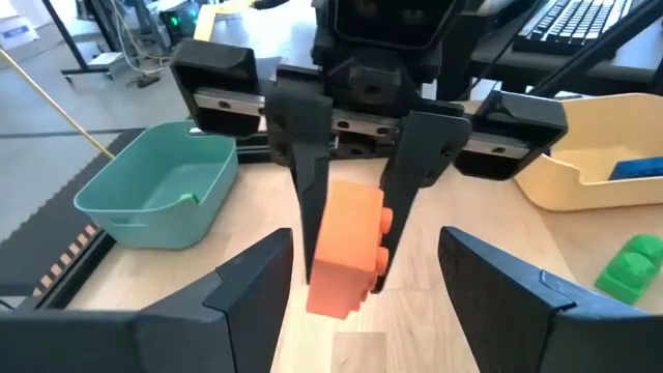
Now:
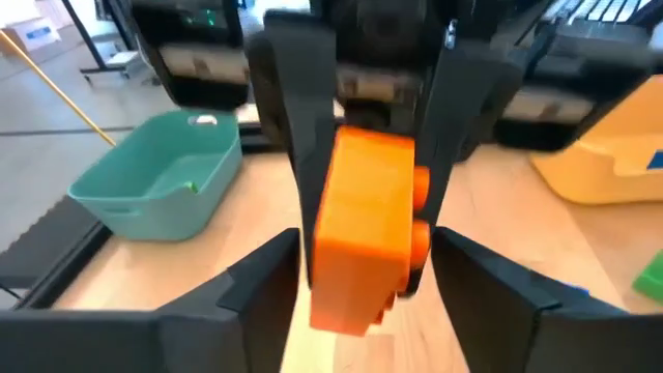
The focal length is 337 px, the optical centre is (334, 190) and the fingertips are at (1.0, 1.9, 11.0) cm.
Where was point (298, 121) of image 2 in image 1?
[302, 162]
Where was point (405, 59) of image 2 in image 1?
[386, 109]
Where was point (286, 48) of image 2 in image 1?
[294, 105]
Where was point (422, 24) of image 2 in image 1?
[398, 89]
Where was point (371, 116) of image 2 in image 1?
[359, 147]
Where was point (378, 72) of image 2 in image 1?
[365, 115]
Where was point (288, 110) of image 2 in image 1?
[295, 152]
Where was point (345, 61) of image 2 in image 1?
[339, 107]
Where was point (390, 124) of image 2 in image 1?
[374, 152]
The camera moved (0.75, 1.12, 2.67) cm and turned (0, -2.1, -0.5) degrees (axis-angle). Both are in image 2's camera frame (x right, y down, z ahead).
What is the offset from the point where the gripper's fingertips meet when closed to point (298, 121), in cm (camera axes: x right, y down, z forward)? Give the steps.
Match in image 1: (302, 162)
Lens distortion: small
With the camera's turn undone = (302, 162) rotated by (0, 2.1, 0.5) degrees = (315, 162)
Shift in y = 162 - 121 = 41 px
Pixels from centre = 162 - 190 = -28 px
Depth = (focal length * move down - pixels from centre * move ahead) / shift = (337 * 1.12 - (-28) * 2.67) / 41 = (377.44 - (-74.76)) / 41 = 452.2 / 41 = 11.0 cm
Right of the camera = (x - centre x) * depth / focal length = (298 - 334) * 11.0 / 337 = -1.2 cm
Down from the camera = (y - centre y) * depth / focal length = (121 - 190) * 11.0 / 337 = -2.3 cm
From the fingertips = (right, down, depth) - fingertips = (-1.2, -2.3, 11.0) - (1.0, 1.9, 11.0) = (-2.2, -4.2, 0.0) cm
Between the fingers? no
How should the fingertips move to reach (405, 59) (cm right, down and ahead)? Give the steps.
Match in image 1: (386, 109)
Lens distortion: small
With the camera's turn undone = (386, 109) rotated by (0, 2.1, 0.5) degrees = (399, 109)
Shift in y = 109 - 59 = 50 px
Pixels from centre = 109 - 190 = -81 px
Depth = (focal length * move down - pixels from centre * move ahead) / shift = (337 * 1.12 - (-81) * 2.67) / 50 = (377.44 - (-216.27)) / 50 = 593.71 / 50 = 11.9 cm
Right of the camera = (x - centre x) * depth / focal length = (405 - 334) * 11.9 / 337 = 2.5 cm
Down from the camera = (y - centre y) * depth / focal length = (59 - 190) * 11.9 / 337 = -4.6 cm
From the fingertips = (right, down, depth) - fingertips = (2.5, -4.6, 11.9) - (1.0, 1.9, 11.0) = (1.5, -6.5, 0.9) cm
Between the fingers? no
